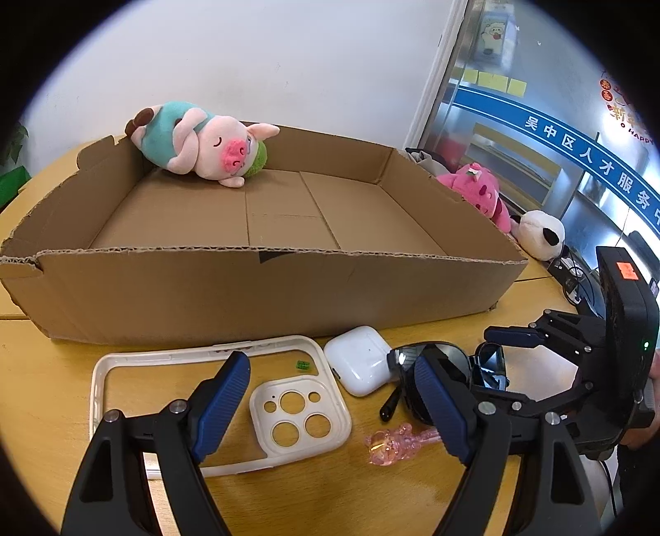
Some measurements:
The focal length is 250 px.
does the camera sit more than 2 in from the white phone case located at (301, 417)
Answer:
Yes
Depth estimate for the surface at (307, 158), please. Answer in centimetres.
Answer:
39.3
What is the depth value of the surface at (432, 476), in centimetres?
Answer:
11.1
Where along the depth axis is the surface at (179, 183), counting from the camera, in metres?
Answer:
0.277
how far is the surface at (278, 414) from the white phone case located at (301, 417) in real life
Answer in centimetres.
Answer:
1.3
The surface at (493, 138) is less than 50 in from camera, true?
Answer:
Yes
